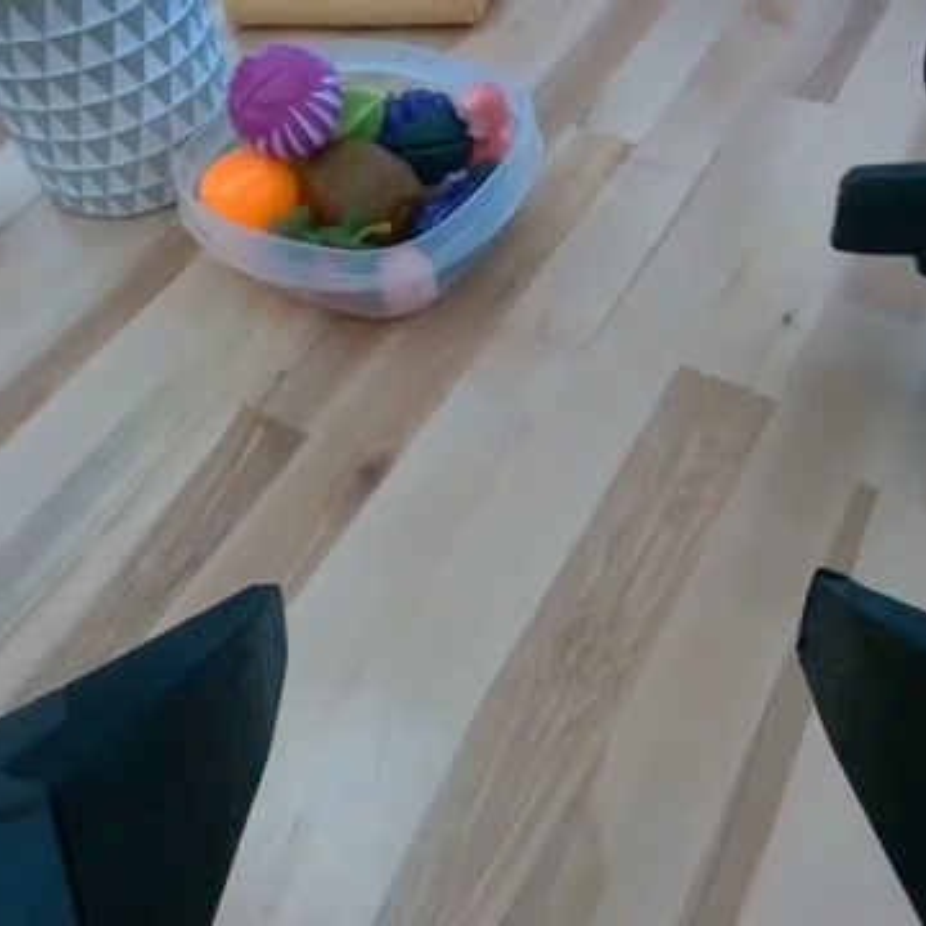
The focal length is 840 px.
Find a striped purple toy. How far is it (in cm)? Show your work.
Pixel: (284, 81)
Edge pixels: (227, 101), (340, 101)
Span in pixels = 340 − 227 = 113 px
Physical span ≈ 5.4 cm
Depth = focal length × physical span / span in pixels = 840 × 5.4 / 113 = 40.1 cm
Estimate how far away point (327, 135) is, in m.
0.410
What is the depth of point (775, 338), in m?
0.395
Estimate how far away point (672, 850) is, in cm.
27.6
